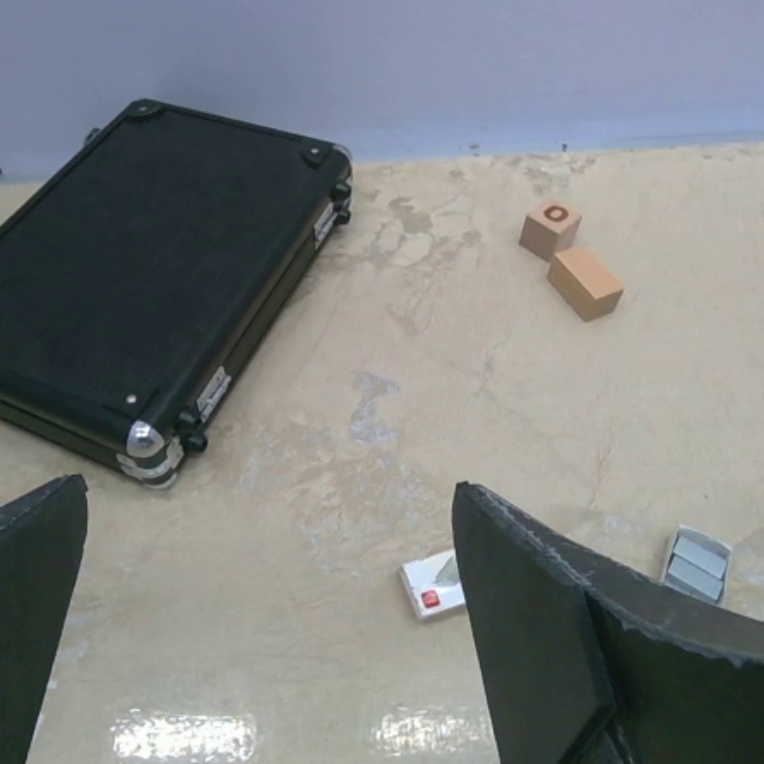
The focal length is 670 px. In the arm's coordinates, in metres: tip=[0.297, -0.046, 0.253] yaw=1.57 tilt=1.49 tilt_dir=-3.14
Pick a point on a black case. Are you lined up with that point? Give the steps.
Black case: pixel (101, 321)
Spot straight below the gripper: (315, 718)
Gap right in the picture ≈ -0.128 m
Gap up in the picture ≈ 0.217 m
Picture right, in the arm's axes = (cos(yaw), sin(yaw)) = (cos(1.57), sin(1.57)) = (0.001, 1.000)
Picture up, in the arm's axes = (-sin(yaw), cos(yaw)) = (-1.000, 0.001)
Move = gap right × picture right + gap up × picture up = -0.128 × (0.001, 1.000) + 0.217 × (-1.000, 0.001) = (-0.217, -0.128) m
Target = tip + move = (0.297, -0.046) + (-0.217, -0.128) = (0.080, -0.174) m
Distance to move = √((-0.217)² + (-0.128)²) = 0.252 m
Lined up (within 0.02 m)? 0.252 ≥ 0.02, so no
